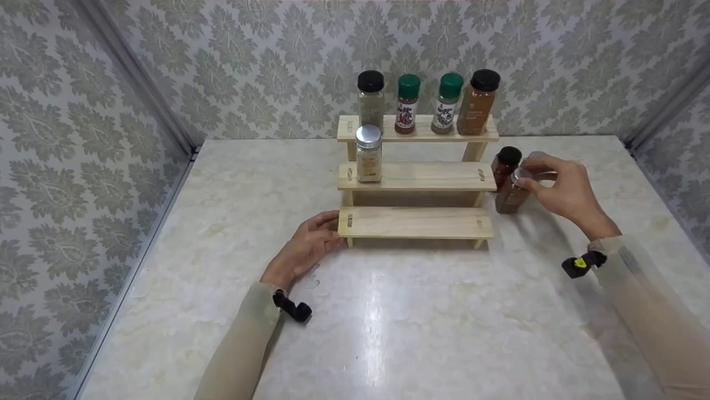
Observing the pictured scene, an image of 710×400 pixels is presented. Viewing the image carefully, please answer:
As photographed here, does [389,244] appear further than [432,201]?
No

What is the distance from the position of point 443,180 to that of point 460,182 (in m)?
0.03

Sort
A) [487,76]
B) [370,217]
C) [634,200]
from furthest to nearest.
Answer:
[634,200] → [370,217] → [487,76]

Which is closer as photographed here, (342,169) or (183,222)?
(342,169)

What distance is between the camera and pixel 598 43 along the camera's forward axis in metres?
0.58

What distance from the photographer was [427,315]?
0.51m

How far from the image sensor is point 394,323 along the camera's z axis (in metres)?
0.51

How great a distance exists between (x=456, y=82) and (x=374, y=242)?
328 mm

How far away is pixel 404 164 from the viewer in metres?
0.57

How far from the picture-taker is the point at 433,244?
0.59 metres

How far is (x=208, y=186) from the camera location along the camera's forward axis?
708mm

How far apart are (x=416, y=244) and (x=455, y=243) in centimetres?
7.9

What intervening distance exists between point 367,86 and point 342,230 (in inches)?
10.24

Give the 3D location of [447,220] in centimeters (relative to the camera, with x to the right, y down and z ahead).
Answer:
(16.6, 3.8, 56.1)

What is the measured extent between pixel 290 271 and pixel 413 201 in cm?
30.7

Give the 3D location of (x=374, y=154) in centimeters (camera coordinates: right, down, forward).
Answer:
(2.3, -7.6, 48.9)

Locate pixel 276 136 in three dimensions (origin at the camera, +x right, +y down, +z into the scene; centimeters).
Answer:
(-22.8, -17.1, 79.1)

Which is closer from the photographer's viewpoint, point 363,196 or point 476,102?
point 476,102

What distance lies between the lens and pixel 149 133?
69.7 cm

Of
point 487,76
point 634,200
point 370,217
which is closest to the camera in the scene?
point 487,76

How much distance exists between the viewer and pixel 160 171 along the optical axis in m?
0.73

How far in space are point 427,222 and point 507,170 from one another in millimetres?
211

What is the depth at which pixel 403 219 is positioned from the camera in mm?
562
